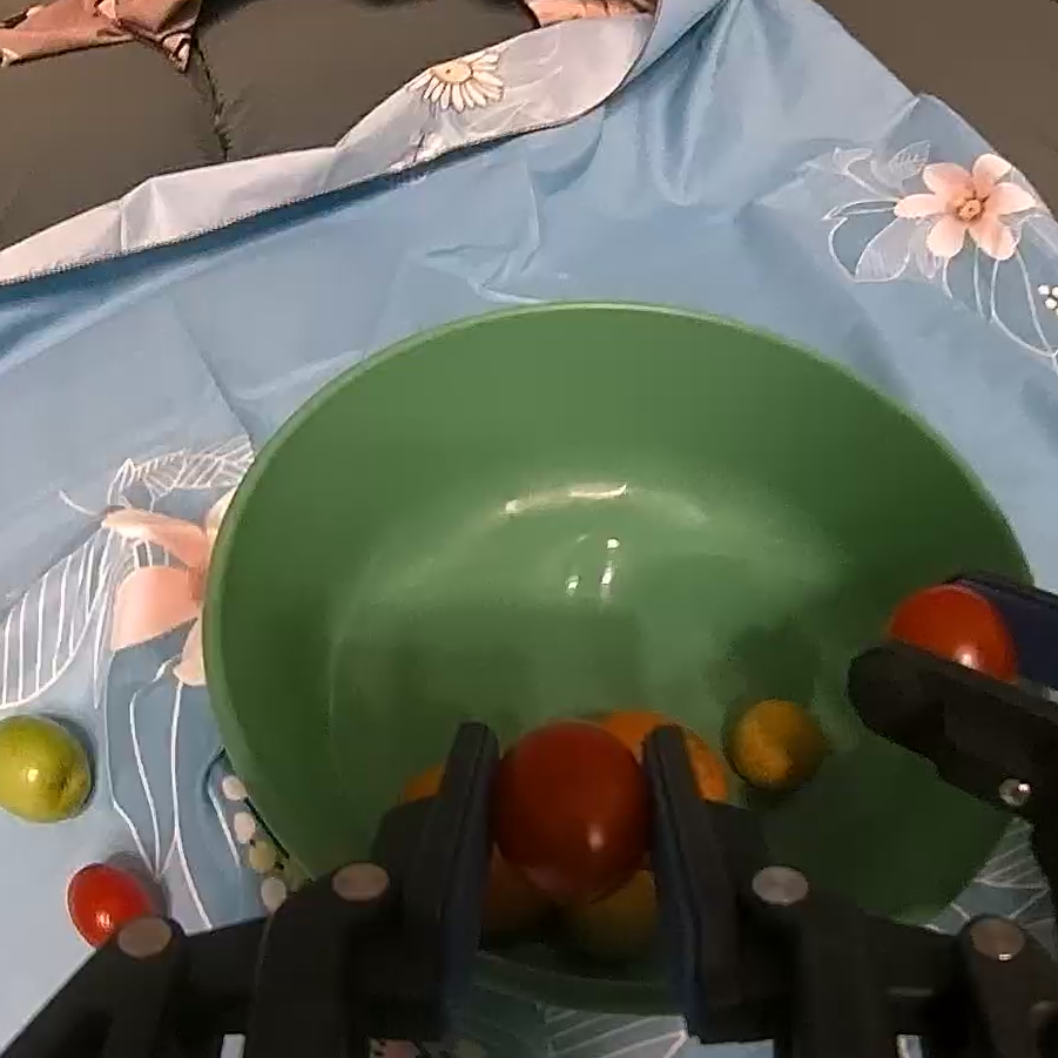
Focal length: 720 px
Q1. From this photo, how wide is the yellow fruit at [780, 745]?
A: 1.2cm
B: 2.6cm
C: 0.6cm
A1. B

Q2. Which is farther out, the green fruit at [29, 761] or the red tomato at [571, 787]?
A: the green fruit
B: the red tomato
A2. A

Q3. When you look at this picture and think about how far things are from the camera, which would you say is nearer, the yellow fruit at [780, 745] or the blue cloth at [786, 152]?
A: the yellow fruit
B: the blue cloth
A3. A

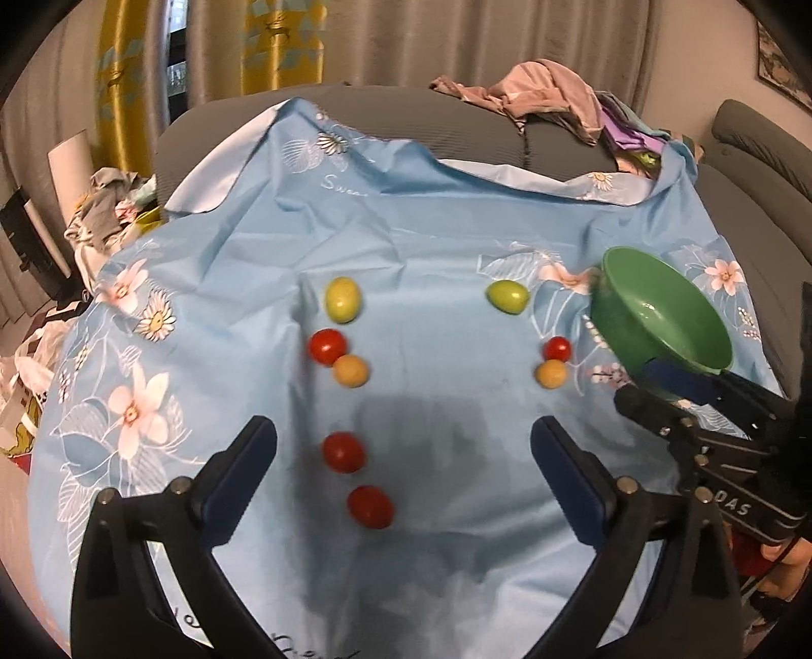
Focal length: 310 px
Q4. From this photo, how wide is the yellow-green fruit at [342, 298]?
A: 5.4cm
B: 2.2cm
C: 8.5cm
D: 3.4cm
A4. D

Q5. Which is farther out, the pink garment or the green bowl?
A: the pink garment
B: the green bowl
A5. A

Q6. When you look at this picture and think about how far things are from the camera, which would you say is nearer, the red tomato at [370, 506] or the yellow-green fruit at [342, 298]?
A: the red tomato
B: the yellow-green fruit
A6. A

